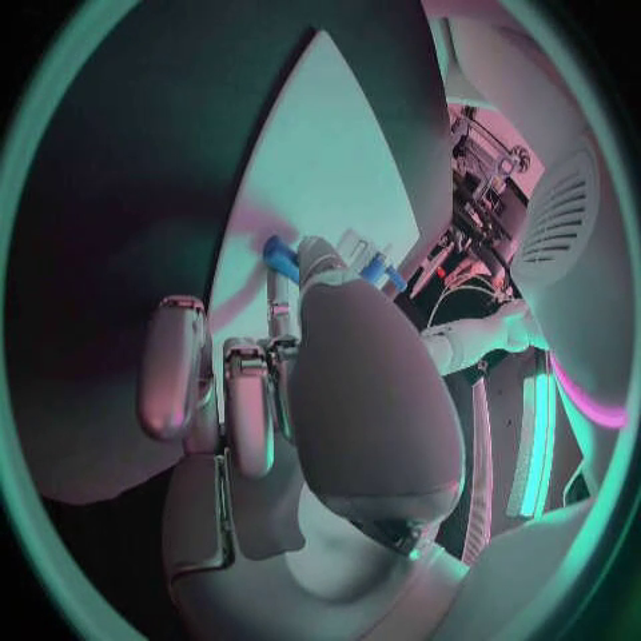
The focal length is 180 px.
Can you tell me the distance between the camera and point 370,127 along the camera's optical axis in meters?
0.09

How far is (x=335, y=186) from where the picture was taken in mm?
114

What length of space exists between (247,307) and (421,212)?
0.989 ft

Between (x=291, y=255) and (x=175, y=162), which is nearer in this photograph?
(x=175, y=162)

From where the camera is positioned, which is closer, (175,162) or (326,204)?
(175,162)

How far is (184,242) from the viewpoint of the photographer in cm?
7.5

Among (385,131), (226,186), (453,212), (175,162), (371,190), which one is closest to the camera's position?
(175,162)

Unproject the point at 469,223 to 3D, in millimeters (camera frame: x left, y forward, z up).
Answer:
(-551, 475, 277)

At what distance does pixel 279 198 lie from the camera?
9.4cm

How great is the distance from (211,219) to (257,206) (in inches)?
0.99

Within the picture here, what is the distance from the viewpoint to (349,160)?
0.10 metres

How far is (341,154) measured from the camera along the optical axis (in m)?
0.10

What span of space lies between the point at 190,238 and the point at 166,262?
0.055 feet

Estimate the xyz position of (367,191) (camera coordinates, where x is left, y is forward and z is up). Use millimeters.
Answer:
(-45, 140, 90)

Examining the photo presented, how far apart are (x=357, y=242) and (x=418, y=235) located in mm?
256

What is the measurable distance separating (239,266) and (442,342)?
48.8 cm

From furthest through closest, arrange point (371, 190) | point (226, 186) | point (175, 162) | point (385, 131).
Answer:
point (371, 190)
point (385, 131)
point (226, 186)
point (175, 162)

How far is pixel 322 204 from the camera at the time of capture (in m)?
0.12

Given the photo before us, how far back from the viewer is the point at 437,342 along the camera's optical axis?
40.9cm

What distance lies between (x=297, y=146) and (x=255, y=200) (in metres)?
0.03

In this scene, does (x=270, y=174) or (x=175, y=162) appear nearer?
(x=175, y=162)

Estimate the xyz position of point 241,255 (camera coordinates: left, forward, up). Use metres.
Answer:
(0.046, 0.102, 0.031)

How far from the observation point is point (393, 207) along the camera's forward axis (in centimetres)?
18.7
